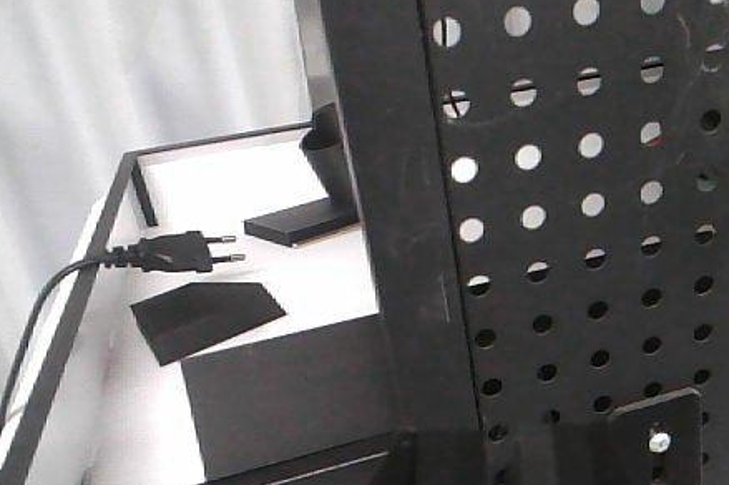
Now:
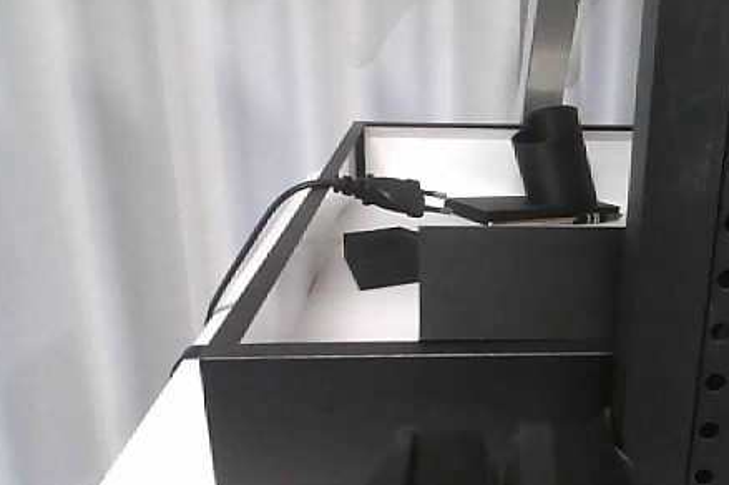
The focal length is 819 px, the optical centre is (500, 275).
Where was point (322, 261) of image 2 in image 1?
[115, 340]
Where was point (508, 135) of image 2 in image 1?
[298, 137]
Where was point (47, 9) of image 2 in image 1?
out of view
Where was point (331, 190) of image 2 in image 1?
[102, 267]
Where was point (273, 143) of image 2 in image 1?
[50, 164]
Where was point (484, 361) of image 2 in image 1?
out of view
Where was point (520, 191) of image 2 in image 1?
[323, 193]
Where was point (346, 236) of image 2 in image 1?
[134, 308]
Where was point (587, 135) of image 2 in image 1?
hidden
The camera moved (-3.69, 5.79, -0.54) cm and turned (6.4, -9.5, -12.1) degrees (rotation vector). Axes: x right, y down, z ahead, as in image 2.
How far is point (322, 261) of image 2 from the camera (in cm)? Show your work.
In image 1: (115, 340)
Lens distortion: small
Without the rotation = (115, 340) rotated by (-6.4, 9.5, 12.1) degrees = (253, 361)
Shift in y = 361 - 261 = 100 px
Pixels from centre = 361 - 275 = 86 px
Depth = (focal length × move down - pixels from centre × move ahead) / shift = (819 × 5.79 - 86 × (-0.54)) / 100 = (4742.01 - (-46.44)) / 100 = 4788.45 / 100 = 47.9 cm
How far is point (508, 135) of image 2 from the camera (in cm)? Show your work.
In image 1: (298, 137)
Lens distortion: small
Without the rotation = (298, 137) rotated by (-6.4, 9.5, 12.1) degrees = (461, 208)
Shift in y = 208 - 135 = 73 px
Pixels from centre = 208 - 275 = -67 px
Depth = (focal length × move down - pixels from centre × move ahead) / shift = (819 × 5.79 - (-67) × (-0.54)) / 73 = (4742.01 - 36.18) / 73 = 4705.83 / 73 = 64.5 cm
